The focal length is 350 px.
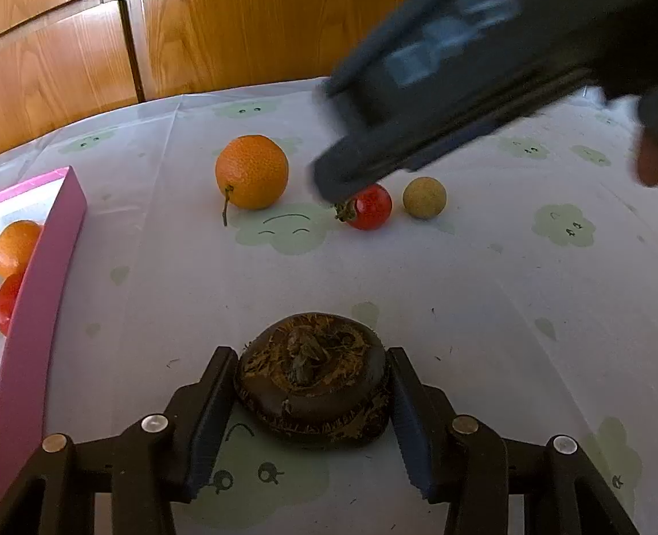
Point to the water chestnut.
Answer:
[313, 381]

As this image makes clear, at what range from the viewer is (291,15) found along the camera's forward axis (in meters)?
0.357

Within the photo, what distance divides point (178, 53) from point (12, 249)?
34.9 cm

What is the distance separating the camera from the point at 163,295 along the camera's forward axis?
14.7 cm

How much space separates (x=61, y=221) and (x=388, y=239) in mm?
179

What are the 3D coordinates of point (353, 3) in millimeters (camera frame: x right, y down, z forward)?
(38, -342, 364)

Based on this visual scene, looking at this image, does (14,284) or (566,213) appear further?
(566,213)

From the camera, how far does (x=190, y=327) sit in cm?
13.5

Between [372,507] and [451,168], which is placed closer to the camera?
[372,507]

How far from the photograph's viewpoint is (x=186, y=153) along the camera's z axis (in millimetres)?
249

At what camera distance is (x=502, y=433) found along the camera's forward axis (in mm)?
105

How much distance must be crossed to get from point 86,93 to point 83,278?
351 millimetres

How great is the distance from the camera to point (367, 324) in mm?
142

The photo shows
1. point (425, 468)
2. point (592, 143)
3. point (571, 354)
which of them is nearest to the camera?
point (425, 468)

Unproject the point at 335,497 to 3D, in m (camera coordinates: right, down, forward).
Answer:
(0.003, 0.070, 0.091)

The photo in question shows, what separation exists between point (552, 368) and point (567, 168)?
0.775ft

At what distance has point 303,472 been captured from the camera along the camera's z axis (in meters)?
0.097

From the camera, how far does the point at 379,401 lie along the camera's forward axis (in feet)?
0.323
